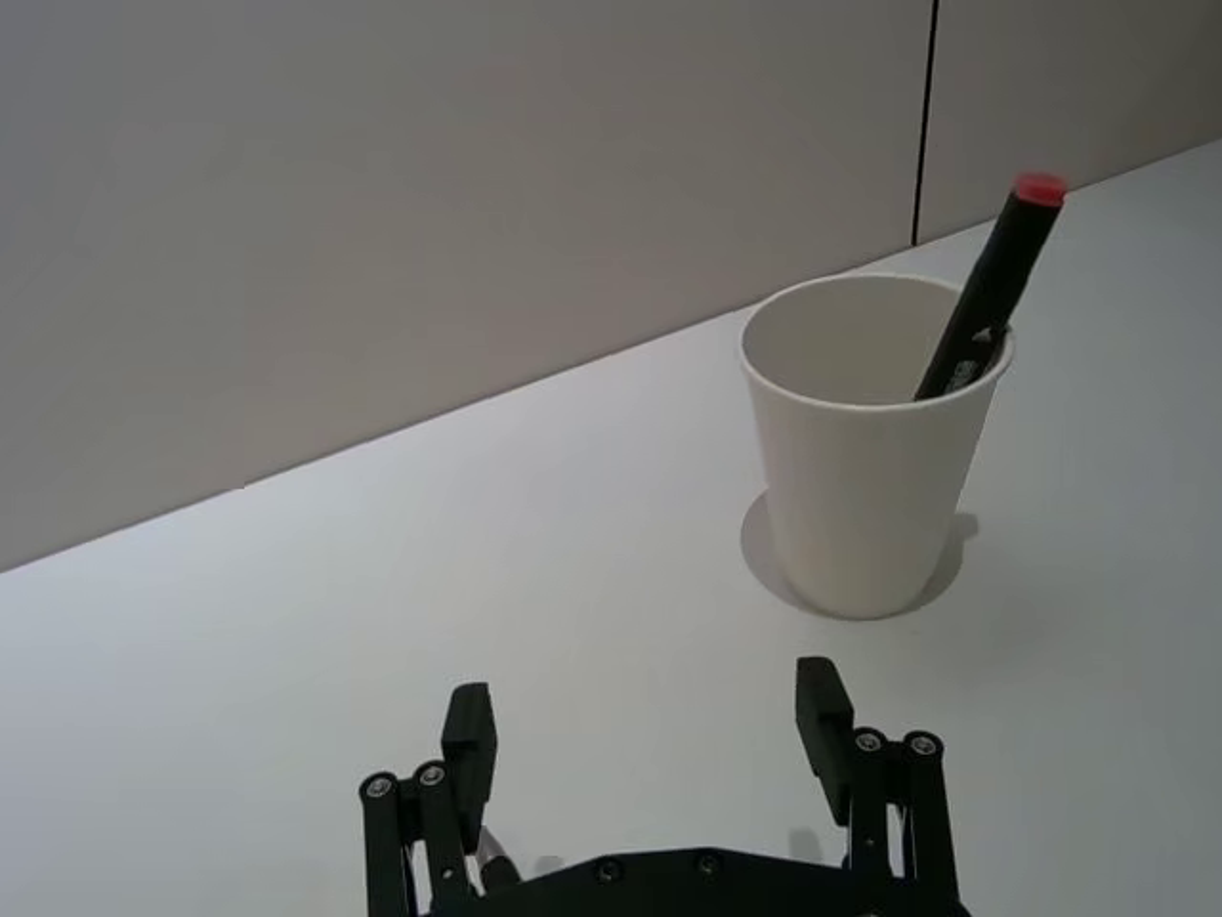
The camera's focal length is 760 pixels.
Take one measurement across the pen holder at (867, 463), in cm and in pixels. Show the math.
Physical span ≈ 12.8 cm
Opposite edges: (790, 585), (902, 275)
Span in pixels = √((902 - 790)² + (585 - 275)²) = 330 px
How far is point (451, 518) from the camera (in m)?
0.378
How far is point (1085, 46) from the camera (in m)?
0.494
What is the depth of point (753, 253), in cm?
48.3
